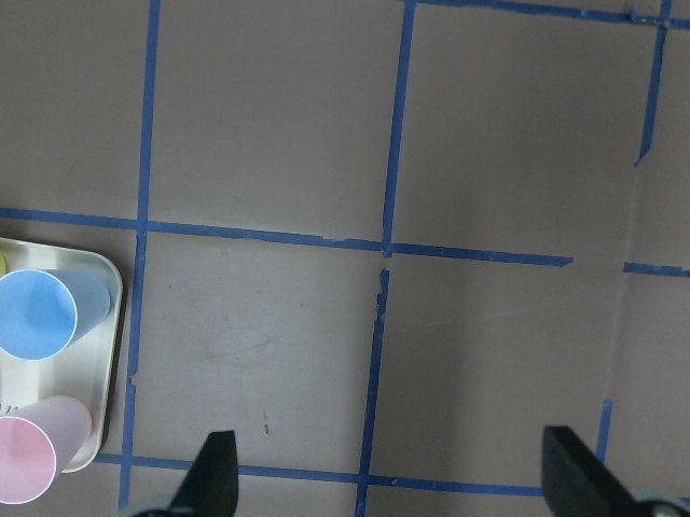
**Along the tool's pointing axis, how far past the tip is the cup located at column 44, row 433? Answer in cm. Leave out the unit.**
24.2

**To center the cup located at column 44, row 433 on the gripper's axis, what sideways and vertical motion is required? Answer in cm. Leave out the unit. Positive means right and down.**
(-26.7, 11.5)

